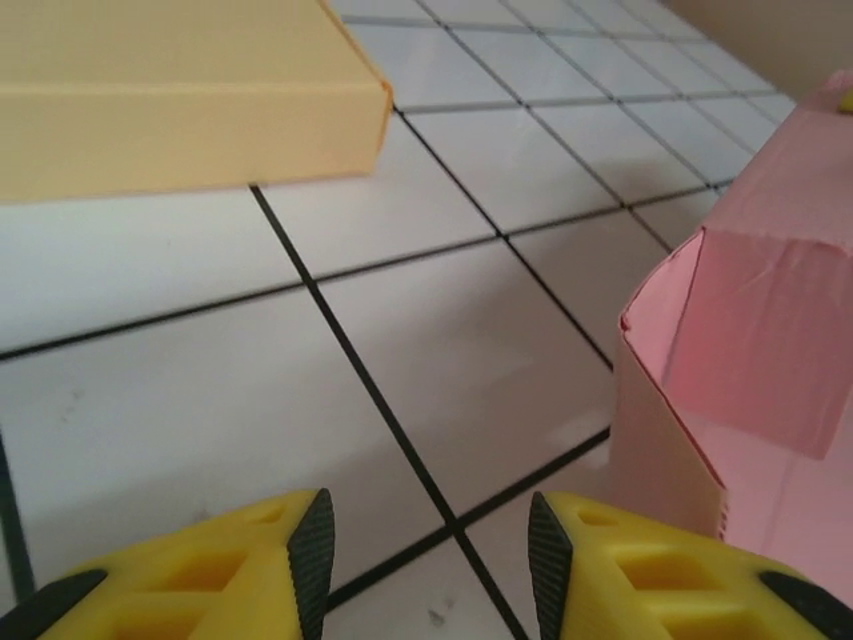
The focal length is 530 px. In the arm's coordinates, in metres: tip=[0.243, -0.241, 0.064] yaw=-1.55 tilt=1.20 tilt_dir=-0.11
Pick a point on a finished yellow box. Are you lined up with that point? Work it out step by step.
Finished yellow box: at (128, 96)
Going straight down, the gripper lands at: (357, 596)
Error right in the image ≈ -0.097 m
Error up in the image ≈ 0.131 m
Image right, in the arm's axes = (cos(yaw), sin(yaw)) = (cos(-1.55), sin(-1.55)) = (0.021, -1.000)
Image up, in the arm's axes = (-sin(yaw), cos(yaw)) = (1.000, 0.021)
Move = error right * image right + error up * image up = -0.097 * (0.021, -1.000) + 0.131 * (1.000, 0.021) = (0.129, 0.100) m
Target = tip + move = (0.243, -0.241) + (0.129, 0.100) = (0.372, -0.141) m
Length of the move = sqrt(0.129^2 + 0.100^2) = 0.163 m
Lined up (within 0.02 m)? 0.163 >= 0.02, so no
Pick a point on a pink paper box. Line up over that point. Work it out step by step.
Pink paper box: at (733, 450)
Going straight down, the gripper lands at: (357, 596)
Error right in the image ≈ 0.137 m
Error up in the image ≈ 0.059 m
Image right, in the arm's axes = (cos(yaw), sin(yaw)) = (cos(-1.55), sin(-1.55)) = (0.021, -1.000)
Image up, in the arm's axes = (-sin(yaw), cos(yaw)) = (1.000, 0.021)
Move = error right * image right + error up * image up = 0.137 * (0.021, -1.000) + 0.059 * (1.000, 0.021) = (0.062, -0.136) m
Target = tip + move = (0.243, -0.241) + (0.062, -0.136) = (0.305, -0.377) m
Length of the move = sqrt(0.062^2 + (-0.136)^2) = 0.149 m
Lined up to begin with (within 0.02 m)? 0.149 >= 0.02, so no
